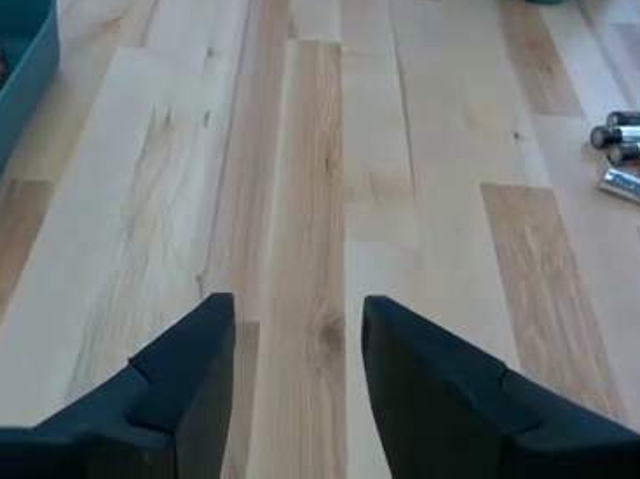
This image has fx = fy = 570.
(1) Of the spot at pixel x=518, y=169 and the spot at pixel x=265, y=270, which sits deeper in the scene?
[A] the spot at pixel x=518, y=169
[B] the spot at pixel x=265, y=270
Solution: A
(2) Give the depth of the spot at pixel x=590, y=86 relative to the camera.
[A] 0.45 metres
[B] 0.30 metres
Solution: A
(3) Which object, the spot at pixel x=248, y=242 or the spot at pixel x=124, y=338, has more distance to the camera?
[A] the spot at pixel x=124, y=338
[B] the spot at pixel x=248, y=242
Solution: B
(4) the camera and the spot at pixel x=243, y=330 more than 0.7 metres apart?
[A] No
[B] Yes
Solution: A
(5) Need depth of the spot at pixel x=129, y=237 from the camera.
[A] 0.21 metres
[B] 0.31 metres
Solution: B
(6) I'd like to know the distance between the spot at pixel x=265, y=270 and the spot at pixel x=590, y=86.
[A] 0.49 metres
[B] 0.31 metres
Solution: B
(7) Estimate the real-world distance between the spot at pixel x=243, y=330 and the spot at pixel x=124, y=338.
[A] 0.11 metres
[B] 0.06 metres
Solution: B
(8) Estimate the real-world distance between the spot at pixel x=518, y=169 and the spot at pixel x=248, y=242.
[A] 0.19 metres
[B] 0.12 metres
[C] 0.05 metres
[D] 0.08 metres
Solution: A
